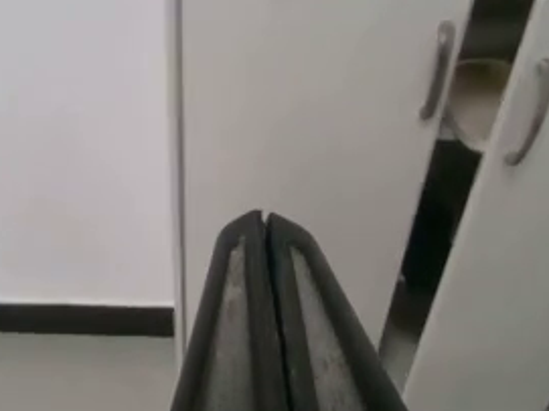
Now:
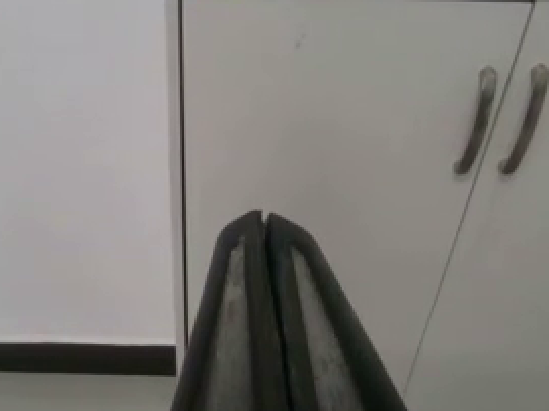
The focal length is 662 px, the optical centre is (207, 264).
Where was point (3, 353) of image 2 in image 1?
[11, 314]
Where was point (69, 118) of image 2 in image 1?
[77, 86]
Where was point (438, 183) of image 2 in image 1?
[406, 129]
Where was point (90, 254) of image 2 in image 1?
[94, 217]
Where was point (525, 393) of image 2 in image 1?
[492, 335]
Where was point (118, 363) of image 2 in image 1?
[119, 324]
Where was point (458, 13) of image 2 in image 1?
out of view
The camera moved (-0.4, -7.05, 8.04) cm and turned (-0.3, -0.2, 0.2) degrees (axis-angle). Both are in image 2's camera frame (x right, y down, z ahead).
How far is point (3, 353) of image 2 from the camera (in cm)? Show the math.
Same point in image 1: (11, 314)
Lens distortion: small
Corrected for the turn = (11, 314) rotated by (0.3, 0.2, -0.2) degrees = (14, 311)
Disparity in y = 311 - 353 = -42 px
Pixels from centre = 311 - 264 = 47 px
Depth = (focal length * move down - pixels from centre * move ahead) / disparity = (662 * (-7.05) - 47 * 8.04) / (-42) = (-4667.1 - 377.88) / (-42) = -5044.98 / (-42) = 120.1 cm
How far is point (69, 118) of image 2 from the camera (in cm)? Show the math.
Same point in image 1: (77, 86)
Lens distortion: small
Corrected for the turn = (77, 86) rotated by (0.3, 0.2, -0.2) degrees = (79, 83)
Disparity in y = 83 - 118 = -35 px
Pixels from centre = 83 - 264 = -181 px
Depth = (focal length * move down - pixels from centre * move ahead) / disparity = (662 * (-7.05) - (-181) * 8.04) / (-35) = (-4667.1 - (-1455.24)) / (-35) = -3211.86 / (-35) = 91.8 cm
